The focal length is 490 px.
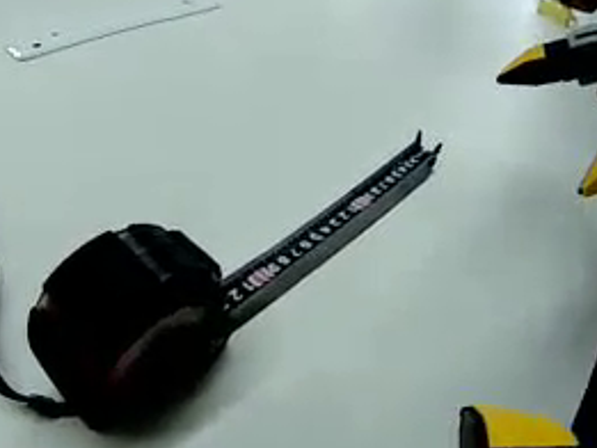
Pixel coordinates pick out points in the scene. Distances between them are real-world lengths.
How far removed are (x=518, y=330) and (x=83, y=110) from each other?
38.0cm

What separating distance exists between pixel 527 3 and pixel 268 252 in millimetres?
1168

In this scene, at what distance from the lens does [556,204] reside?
0.401 metres

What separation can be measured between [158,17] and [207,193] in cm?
34.9

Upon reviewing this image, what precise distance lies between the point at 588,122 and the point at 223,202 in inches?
20.62

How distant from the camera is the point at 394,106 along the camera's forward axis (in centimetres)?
47.3

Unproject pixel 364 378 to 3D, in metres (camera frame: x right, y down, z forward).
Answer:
(0.037, 0.082, 0.248)

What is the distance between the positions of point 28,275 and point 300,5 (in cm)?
57.7

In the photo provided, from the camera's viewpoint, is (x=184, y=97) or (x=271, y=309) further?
(x=184, y=97)

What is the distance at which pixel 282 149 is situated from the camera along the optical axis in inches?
15.09

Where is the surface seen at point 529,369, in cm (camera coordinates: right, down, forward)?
(14.6, 9.1, 26.7)

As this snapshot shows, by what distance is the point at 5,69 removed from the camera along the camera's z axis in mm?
412

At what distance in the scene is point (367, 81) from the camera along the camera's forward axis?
506 mm

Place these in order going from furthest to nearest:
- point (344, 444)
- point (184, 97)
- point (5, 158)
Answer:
1. point (184, 97)
2. point (5, 158)
3. point (344, 444)

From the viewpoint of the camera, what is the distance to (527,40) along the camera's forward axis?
2.597 ft

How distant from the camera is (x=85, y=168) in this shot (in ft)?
1.067

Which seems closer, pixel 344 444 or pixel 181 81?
pixel 344 444

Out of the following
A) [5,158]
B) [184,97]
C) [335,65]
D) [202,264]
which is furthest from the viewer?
[335,65]

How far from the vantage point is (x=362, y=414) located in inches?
9.13

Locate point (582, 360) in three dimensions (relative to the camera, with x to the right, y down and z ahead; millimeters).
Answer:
(194, 93, 276)

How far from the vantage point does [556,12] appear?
981 millimetres

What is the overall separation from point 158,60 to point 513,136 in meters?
0.387

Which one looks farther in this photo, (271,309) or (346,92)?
(346,92)
